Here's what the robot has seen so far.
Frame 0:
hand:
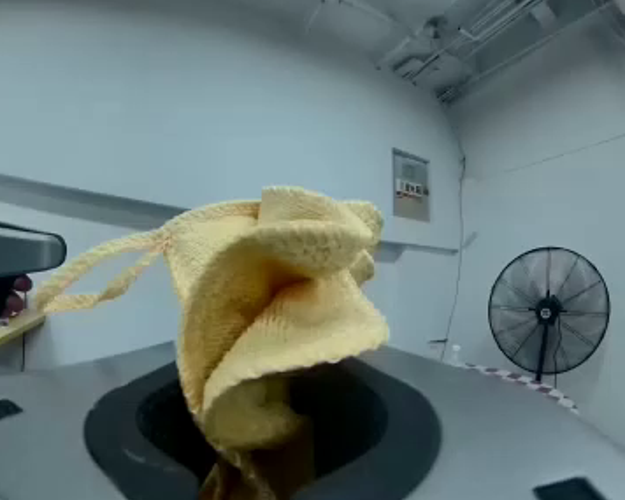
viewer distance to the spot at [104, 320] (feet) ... 4
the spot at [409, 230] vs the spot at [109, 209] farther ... spot at [409, 230]
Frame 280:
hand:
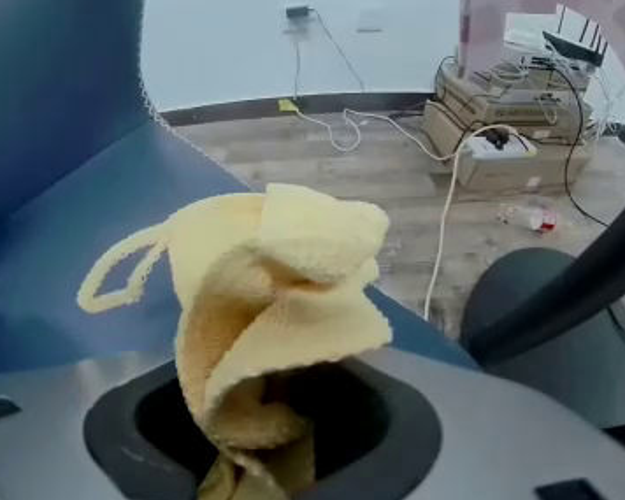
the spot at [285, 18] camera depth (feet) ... 2
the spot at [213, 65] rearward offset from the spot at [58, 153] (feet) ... 2
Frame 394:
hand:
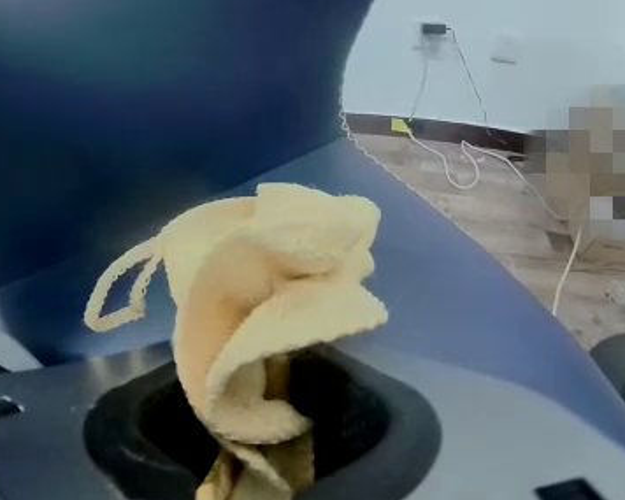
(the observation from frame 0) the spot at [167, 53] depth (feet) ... 4
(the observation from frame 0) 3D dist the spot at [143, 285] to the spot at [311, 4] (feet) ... 7
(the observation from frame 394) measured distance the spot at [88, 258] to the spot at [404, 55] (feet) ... 3
